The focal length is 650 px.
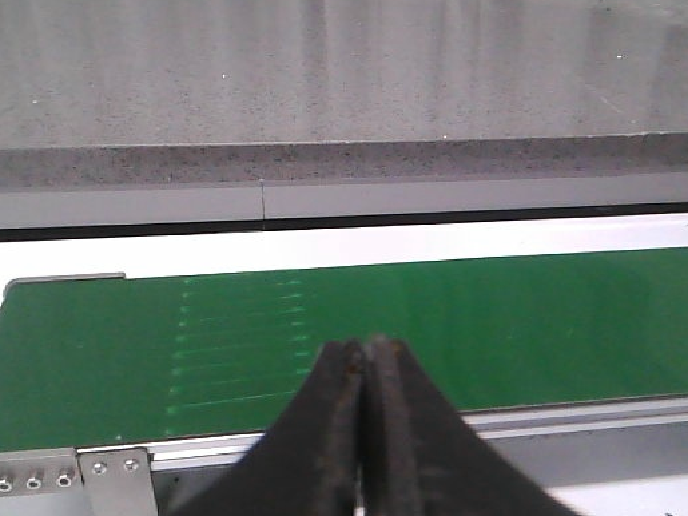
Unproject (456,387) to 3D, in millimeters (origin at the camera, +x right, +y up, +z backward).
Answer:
(65, -75, -383)

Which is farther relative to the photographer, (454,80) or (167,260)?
(454,80)

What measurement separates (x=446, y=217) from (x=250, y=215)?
0.201 meters

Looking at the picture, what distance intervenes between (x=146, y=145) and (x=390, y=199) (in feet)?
0.780

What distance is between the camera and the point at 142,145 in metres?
0.590

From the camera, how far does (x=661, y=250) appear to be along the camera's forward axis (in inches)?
20.12

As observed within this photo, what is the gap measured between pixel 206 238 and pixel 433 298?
0.903 ft

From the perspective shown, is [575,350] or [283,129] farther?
[283,129]

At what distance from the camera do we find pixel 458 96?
0.717 m

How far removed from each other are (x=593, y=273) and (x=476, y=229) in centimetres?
19.5

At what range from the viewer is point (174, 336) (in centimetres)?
41.9

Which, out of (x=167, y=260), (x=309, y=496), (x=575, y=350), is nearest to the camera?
(x=309, y=496)

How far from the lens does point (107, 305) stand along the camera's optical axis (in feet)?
1.453

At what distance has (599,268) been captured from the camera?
489mm

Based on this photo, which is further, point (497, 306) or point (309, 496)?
point (497, 306)

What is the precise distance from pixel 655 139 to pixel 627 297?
26.1 centimetres

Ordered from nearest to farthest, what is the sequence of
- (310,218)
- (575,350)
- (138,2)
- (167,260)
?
1. (575,350)
2. (167,260)
3. (310,218)
4. (138,2)

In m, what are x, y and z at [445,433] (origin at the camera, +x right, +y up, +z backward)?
(0.013, -0.022, -0.085)

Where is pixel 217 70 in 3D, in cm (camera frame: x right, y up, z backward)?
(-14.8, 22.0, -76.6)

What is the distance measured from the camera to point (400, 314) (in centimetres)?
44.0

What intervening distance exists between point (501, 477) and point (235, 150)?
1.813ft

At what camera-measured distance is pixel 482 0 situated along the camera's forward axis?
1.110 meters

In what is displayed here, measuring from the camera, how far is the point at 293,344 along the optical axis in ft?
1.357
